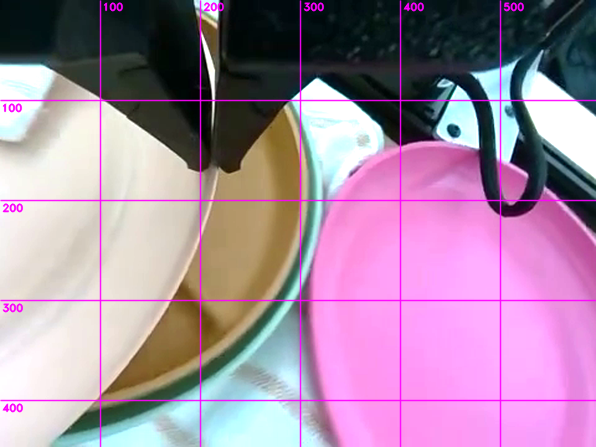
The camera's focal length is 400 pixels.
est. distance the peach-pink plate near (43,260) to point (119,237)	0.026 metres
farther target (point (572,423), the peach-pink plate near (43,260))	Point (572,423)
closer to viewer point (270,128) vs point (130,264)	Point (130,264)
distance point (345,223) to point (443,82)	0.125 metres
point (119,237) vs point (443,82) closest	Point (119,237)
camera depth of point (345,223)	0.185 metres
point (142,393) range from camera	0.127 metres
